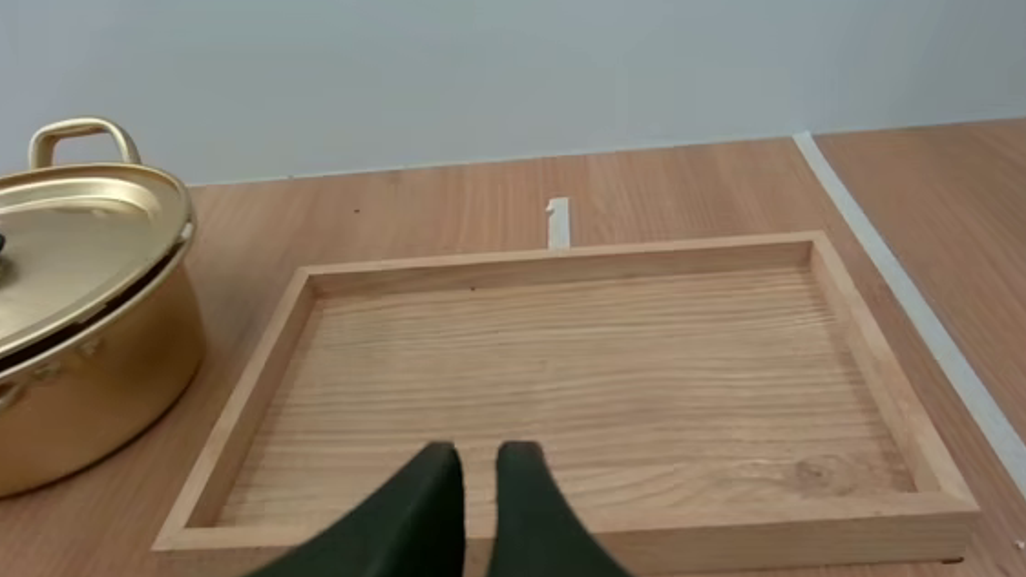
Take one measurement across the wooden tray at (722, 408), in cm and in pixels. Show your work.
Real size: about 25.9 cm
Edges: (214, 427), (916, 394)
Size in the image = sqrt((916 - 214)^2 + (427 - 394)^2) = 703 px
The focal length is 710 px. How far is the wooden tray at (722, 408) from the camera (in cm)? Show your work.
Depth = focal length * real size / size in the image = 710 * 25.9 / 703 = 26.2 cm
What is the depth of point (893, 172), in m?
0.42
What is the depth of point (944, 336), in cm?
30.5
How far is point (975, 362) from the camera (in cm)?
29.2
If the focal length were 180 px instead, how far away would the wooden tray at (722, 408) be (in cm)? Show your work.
Depth = focal length * real size / size in the image = 180 * 25.9 / 703 = 6.6 cm
